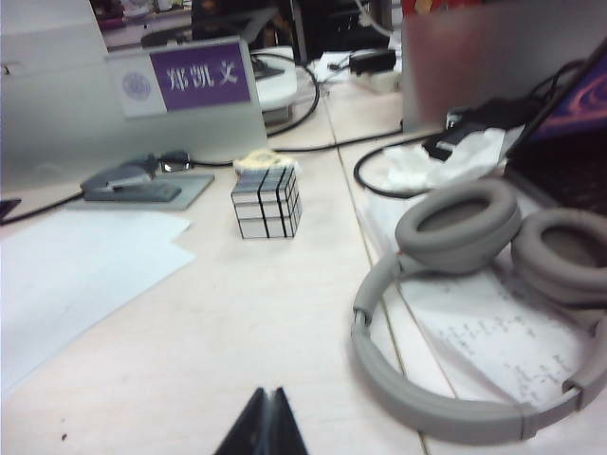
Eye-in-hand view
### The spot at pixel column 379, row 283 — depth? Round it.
13 inches.

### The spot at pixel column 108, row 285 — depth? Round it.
17 inches.

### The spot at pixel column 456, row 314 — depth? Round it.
13 inches.

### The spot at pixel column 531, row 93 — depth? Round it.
24 inches.

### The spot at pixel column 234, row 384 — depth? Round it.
12 inches.

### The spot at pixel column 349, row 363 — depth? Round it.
12 inches.

